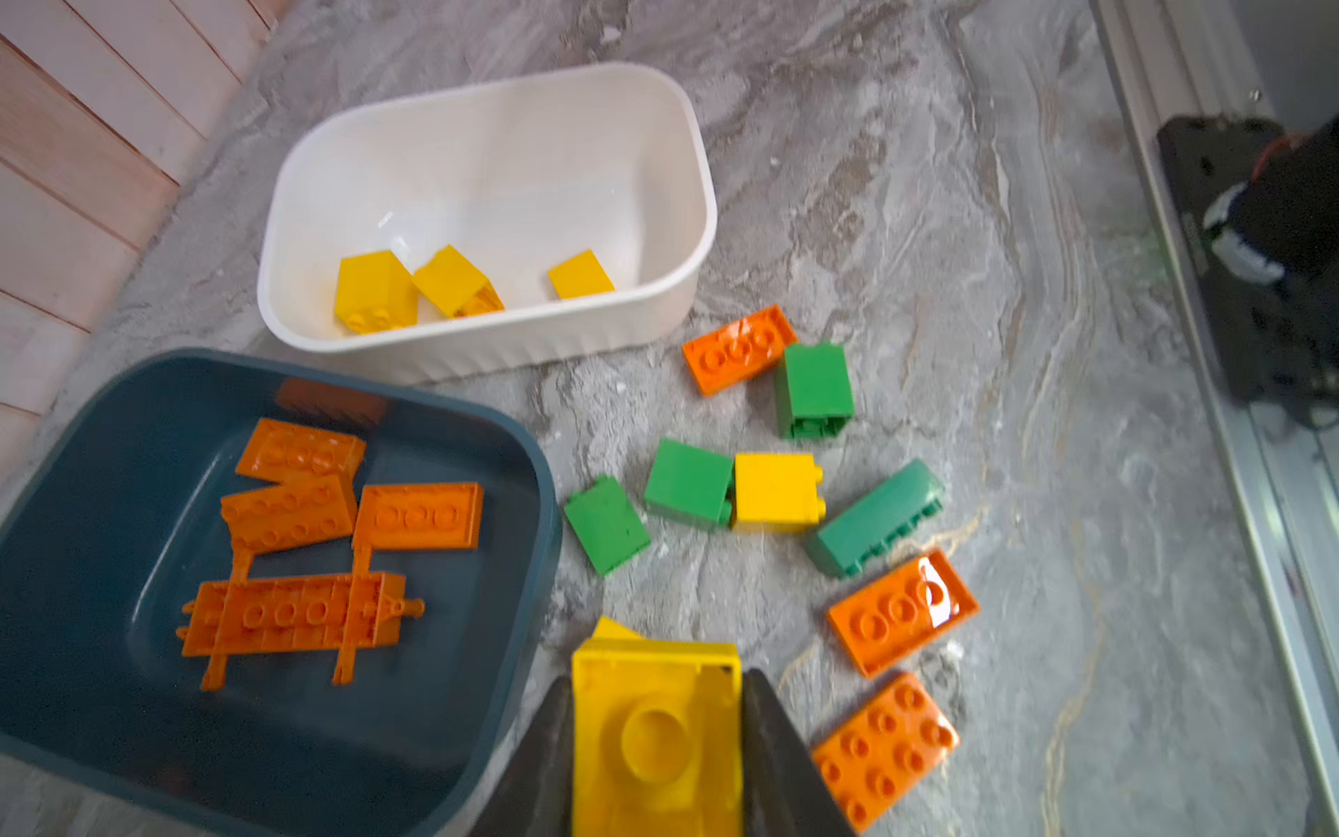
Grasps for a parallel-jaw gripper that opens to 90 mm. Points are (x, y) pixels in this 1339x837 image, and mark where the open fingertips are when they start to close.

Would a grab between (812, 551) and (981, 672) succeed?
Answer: No

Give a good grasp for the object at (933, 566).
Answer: [[826, 672], [955, 549]]

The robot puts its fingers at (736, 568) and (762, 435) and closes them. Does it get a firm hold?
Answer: Yes

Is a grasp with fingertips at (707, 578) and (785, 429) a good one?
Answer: No

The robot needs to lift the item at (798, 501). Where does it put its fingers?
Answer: [[782, 448], [782, 555]]

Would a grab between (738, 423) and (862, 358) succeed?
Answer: Yes

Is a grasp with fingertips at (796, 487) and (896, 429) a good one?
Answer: No

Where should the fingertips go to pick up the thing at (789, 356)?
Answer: [[735, 409], [858, 352]]

